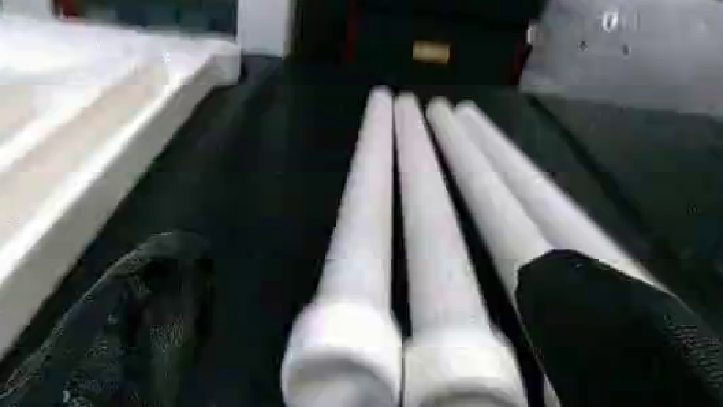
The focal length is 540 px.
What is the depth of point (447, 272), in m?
0.28
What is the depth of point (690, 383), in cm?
6.3
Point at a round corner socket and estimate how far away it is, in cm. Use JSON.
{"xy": [342, 362], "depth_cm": 22.6}
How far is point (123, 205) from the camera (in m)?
0.38
